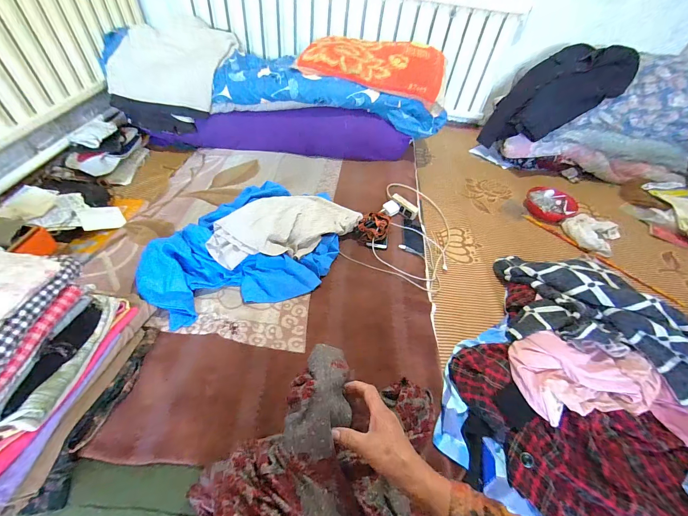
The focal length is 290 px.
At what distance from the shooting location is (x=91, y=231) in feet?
3.250

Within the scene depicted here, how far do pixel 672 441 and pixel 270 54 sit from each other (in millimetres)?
2177

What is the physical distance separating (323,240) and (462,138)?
1.232 m

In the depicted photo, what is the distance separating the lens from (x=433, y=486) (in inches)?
13.14

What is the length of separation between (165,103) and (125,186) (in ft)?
1.488

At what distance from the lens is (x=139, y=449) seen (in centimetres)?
55.4

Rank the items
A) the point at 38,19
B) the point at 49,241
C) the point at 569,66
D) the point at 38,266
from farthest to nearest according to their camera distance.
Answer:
the point at 569,66 > the point at 38,19 > the point at 49,241 > the point at 38,266

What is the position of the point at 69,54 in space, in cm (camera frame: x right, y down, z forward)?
(-109.5, -80.9, 116.7)

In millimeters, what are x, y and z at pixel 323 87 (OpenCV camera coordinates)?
(-87, -730, 1258)

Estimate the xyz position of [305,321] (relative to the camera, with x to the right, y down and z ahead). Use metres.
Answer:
(-0.103, 0.171, 0.788)

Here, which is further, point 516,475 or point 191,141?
point 191,141

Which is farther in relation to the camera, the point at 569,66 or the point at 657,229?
the point at 569,66

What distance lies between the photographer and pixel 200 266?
2.735 feet

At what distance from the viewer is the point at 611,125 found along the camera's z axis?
1.346m

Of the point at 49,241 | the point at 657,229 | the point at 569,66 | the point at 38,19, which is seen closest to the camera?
the point at 49,241

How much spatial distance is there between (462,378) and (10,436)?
2.901ft

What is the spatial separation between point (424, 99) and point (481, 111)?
692 millimetres

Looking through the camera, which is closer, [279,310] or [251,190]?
[279,310]

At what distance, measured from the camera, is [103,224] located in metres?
1.024

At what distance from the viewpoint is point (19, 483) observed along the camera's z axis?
19.06 inches

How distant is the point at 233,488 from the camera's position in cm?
33.7

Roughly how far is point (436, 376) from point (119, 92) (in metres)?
1.660

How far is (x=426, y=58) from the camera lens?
3.937 feet
